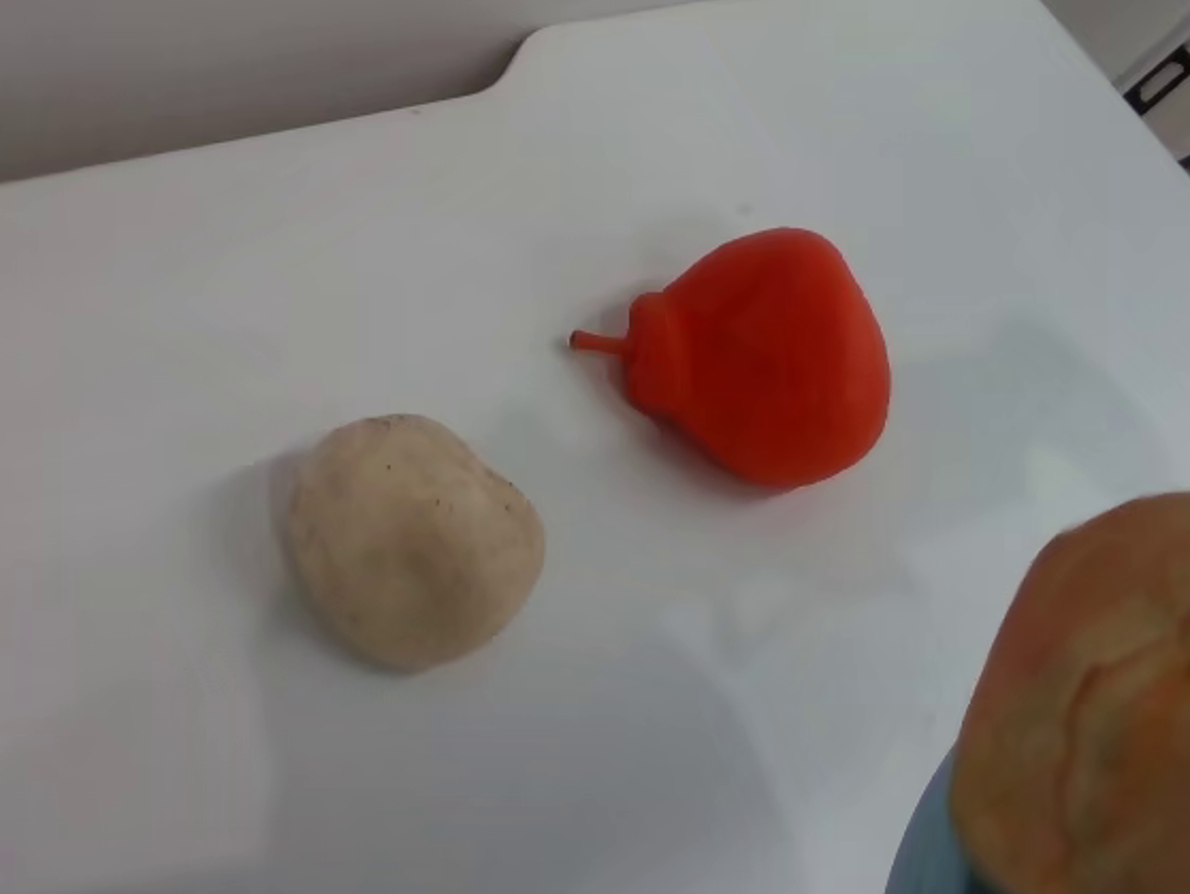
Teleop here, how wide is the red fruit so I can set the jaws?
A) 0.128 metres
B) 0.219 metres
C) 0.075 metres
C
